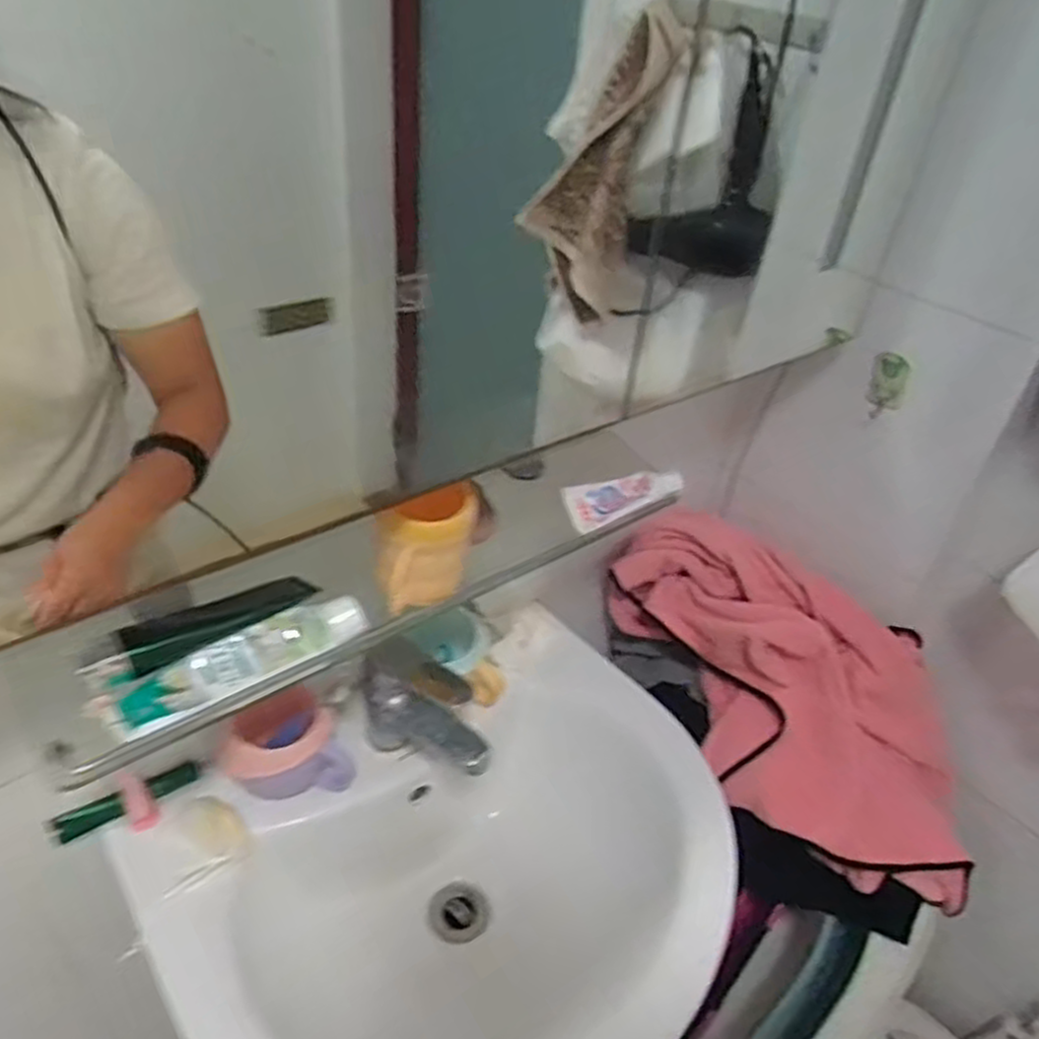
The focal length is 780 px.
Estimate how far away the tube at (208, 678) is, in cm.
56.6
